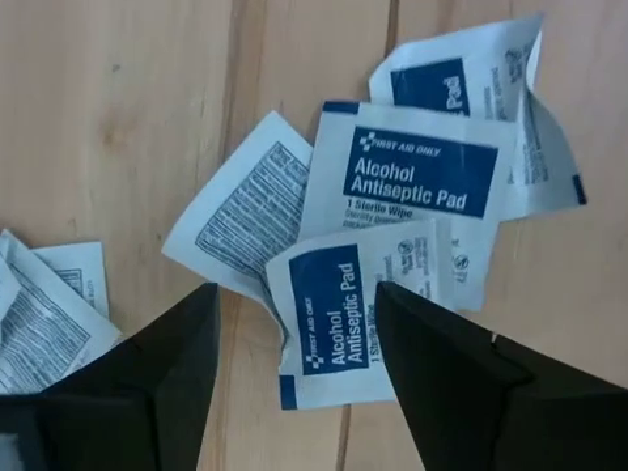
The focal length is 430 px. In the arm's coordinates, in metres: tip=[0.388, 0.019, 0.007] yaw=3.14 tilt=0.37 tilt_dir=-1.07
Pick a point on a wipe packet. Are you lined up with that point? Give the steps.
Wipe packet: at (326, 274)
Spot straight below the gripper: (310, 302)
Offset right in the image ~ 0.004 m
Offset up in the image ~ 0.008 m
Image right, in the arm's axes = (cos(yaw), sin(yaw)) = (cos(3.14), sin(3.14)) = (-1.000, 0.002)
Image up, in the arm's axes = (-sin(yaw), cos(yaw)) = (-0.002, -1.000)
Move = offset right * image right + offset up * image up = 0.004 * (-1.000, 0.002) + 0.008 * (-0.002, -1.000) = (-0.004, -0.008) m
Goal = tip + move = (0.388, 0.019) + (-0.004, -0.008) = (0.384, 0.011) m
Length of the move = sqrt((-0.004)**2 + (-0.008)**2) = 0.009 m
Lined up (within 0.02 m)? 0.009 < 0.02, so yes
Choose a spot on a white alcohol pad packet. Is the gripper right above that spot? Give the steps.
White alcohol pad packet: at (410, 162)
Spot straight below the gripper: (310, 302)
Offset right in the image ~ 0.026 m
Offset up in the image ~ 0.037 m
Image right, in the arm's axes = (cos(yaw), sin(yaw)) = (cos(3.14), sin(3.14)) = (-1.000, 0.002)
Image up, in the arm's axes = (-sin(yaw), cos(yaw)) = (-0.002, -1.000)
Move = offset right * image right + offset up * image up = 0.026 * (-1.000, 0.002) + 0.037 * (-0.002, -1.000) = (-0.026, -0.037) m
Goal = tip + move = (0.388, 0.019) + (-0.026, -0.037) = (0.362, -0.018) m
Length of the move = sqrt((-0.026)**2 + (-0.037)**2) = 0.045 m
Lined up (within 0.02 m)? 0.045 >= 0.02, so no
